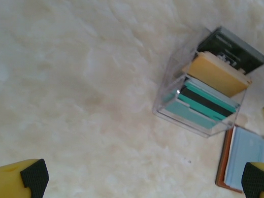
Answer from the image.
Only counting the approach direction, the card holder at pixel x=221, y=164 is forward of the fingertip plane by 16.7 cm.
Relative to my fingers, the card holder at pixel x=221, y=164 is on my right.
